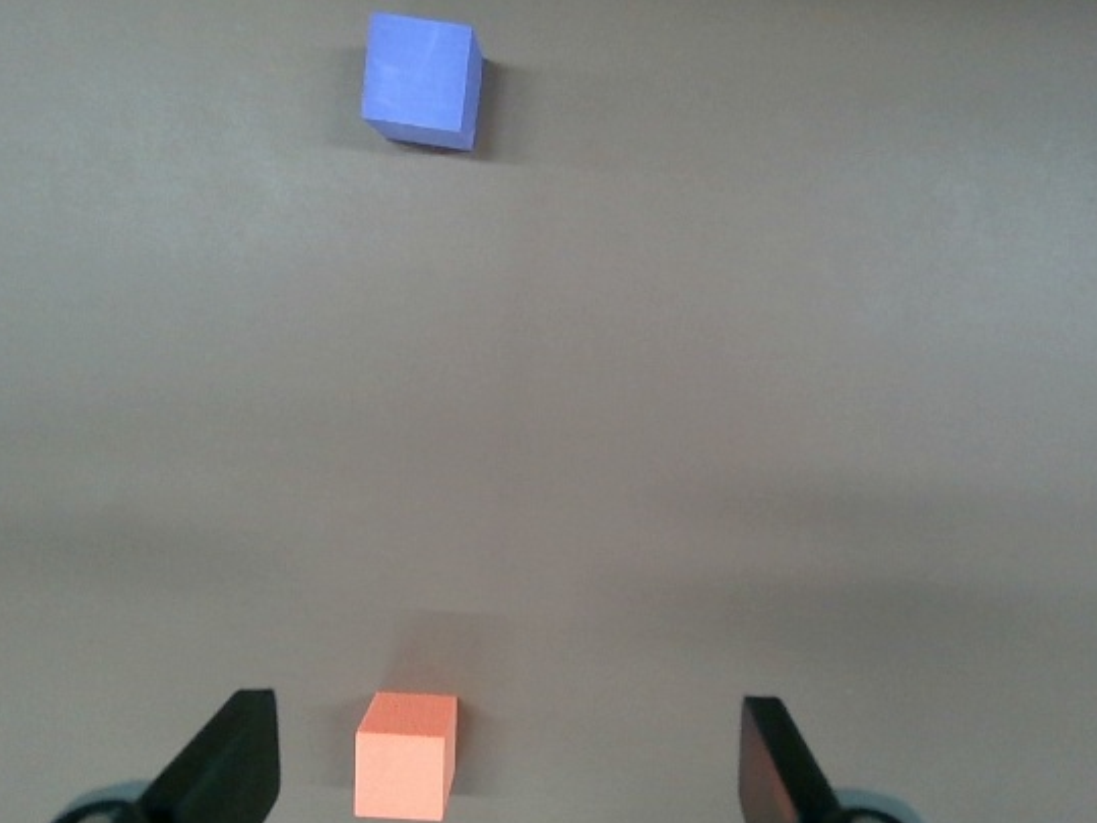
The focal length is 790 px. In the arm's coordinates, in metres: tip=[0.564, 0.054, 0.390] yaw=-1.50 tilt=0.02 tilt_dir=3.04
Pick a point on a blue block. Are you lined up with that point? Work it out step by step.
Blue block: at (421, 64)
Where the gripper would land: (548, 435)
Offset right in the image ≈ -0.070 m
Offset up in the image ≈ 0.227 m
Image right, in the arm's axes = (cos(yaw), sin(yaw)) = (cos(-1.50), sin(-1.50)) = (0.071, -0.997)
Image up, in the arm's axes = (-sin(yaw), cos(yaw)) = (0.997, 0.071)
Move = offset right × image right + offset up × image up = -0.070 × (0.071, -0.997) + 0.227 × (0.997, 0.071) = (0.221, 0.086) m
Goal = tip + move = (0.564, 0.054) + (0.221, 0.086) = (0.785, 0.140) m
Distance to move = √(0.221² + 0.086²) = 0.237 m
Lined up (within 0.02 m)? 0.237 ≥ 0.02, so no
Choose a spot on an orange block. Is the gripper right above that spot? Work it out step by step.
Orange block: at (407, 730)
Where the gripper would land: (548, 435)
Offset right in the image ≈ -0.098 m
Offset up in the image ≈ -0.198 m
Image right, in the arm's axes = (cos(yaw), sin(yaw)) = (cos(-1.50), sin(-1.50)) = (0.071, -0.997)
Image up, in the arm's axes = (-sin(yaw), cos(yaw)) = (0.997, 0.071)
Move = offset right × image right + offset up × image up = -0.098 × (0.071, -0.997) + (-0.198) × (0.997, 0.071) = (-0.204, 0.084) m
Goal = tip + move = (0.564, 0.054) + (-0.204, 0.084) = (0.360, 0.138) m
Distance to move = √((-0.204)² + 0.084²) = 0.221 m
Lined up (within 0.02 m)? 0.221 ≥ 0.02, so no
